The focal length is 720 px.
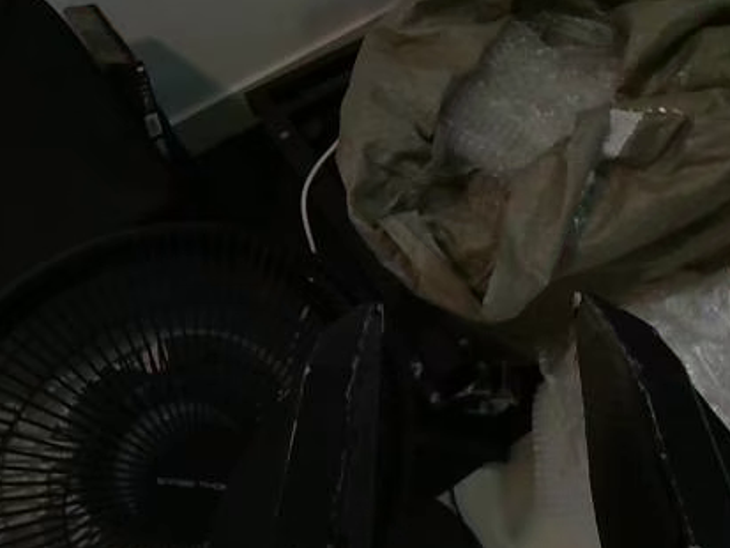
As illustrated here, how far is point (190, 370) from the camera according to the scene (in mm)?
520

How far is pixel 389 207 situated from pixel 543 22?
1.040 feet

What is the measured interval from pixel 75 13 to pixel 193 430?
2.706 ft

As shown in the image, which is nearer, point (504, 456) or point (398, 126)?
point (398, 126)

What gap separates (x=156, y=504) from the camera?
50.2 cm

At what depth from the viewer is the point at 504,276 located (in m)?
0.616

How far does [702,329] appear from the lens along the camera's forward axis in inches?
27.17

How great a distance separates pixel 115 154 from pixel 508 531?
711mm

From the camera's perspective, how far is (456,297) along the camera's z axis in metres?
0.654

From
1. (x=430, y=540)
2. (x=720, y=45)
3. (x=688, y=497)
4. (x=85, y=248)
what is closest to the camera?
(x=688, y=497)

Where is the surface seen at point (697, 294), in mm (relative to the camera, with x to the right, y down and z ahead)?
(334, 20, 710)

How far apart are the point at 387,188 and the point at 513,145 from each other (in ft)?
0.483

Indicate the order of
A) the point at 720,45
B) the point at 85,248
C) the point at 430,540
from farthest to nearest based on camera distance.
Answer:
the point at 430,540
the point at 720,45
the point at 85,248

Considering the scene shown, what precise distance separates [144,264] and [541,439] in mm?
488

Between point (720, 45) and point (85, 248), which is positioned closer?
point (85, 248)

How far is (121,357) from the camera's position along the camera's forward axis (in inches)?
19.83

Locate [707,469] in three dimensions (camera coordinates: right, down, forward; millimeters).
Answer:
(36, 21, 76)

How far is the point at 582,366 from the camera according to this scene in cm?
11.0

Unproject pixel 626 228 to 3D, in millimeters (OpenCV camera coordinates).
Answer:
(234, -40, 633)

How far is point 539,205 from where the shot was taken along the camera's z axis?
2.062 feet

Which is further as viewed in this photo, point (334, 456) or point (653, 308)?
point (653, 308)

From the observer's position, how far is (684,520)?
71 mm

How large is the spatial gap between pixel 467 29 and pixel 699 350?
16.14 inches
